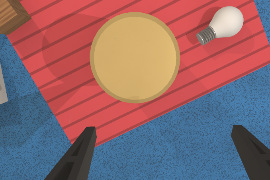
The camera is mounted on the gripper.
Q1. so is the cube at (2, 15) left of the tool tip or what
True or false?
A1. true

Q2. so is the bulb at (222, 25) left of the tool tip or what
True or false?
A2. false

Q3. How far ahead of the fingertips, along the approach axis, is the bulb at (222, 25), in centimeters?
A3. 17.0

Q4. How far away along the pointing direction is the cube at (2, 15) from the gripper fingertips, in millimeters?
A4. 159

